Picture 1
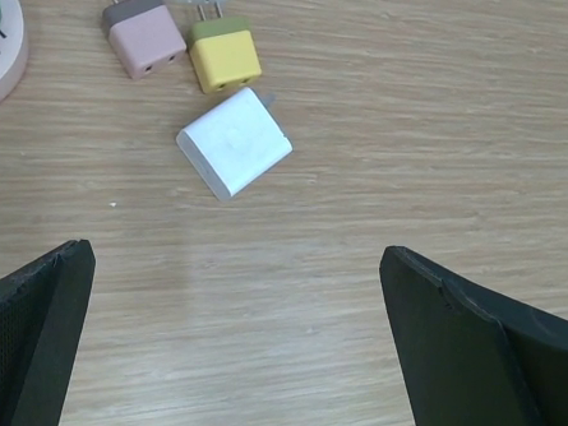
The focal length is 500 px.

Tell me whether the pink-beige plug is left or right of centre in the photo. left
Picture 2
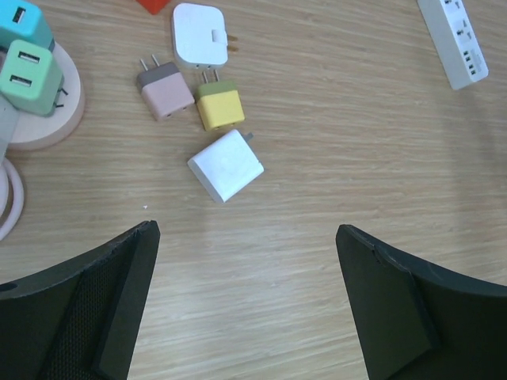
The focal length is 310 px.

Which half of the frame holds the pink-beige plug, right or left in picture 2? left
